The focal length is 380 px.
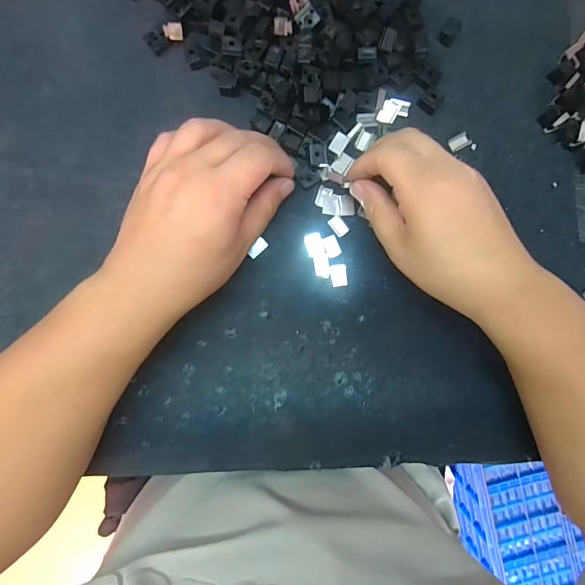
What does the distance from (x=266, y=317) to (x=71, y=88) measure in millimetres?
239

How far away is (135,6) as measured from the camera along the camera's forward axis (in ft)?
0.992

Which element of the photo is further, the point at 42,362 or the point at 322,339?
the point at 322,339

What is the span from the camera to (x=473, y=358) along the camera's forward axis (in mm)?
293

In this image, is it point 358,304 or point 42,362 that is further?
point 358,304

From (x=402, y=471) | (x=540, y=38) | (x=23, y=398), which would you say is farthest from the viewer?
(x=402, y=471)

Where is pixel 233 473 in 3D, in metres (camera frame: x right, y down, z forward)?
(-0.046, 0.145, 0.324)

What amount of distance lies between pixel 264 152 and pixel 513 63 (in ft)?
0.784

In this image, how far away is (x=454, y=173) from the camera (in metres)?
0.217

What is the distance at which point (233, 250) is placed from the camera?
25.6 centimetres

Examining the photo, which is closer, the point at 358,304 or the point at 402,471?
the point at 358,304

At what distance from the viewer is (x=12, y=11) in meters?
0.306

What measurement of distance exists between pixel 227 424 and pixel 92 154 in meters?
0.236

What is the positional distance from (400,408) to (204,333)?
0.540ft

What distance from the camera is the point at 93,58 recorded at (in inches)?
11.98

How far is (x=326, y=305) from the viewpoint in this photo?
302mm

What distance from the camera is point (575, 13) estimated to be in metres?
0.299

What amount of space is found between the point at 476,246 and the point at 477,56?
0.652 ft

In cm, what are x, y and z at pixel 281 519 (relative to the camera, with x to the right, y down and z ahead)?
(-0.6, 15.6, 27.9)

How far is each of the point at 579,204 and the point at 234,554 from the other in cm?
37.5

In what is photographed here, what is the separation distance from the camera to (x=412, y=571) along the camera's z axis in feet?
0.935

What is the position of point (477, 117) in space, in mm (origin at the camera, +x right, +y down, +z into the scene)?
(155, -147, 299)

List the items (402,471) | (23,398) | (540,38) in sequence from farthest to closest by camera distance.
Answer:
(402,471)
(540,38)
(23,398)
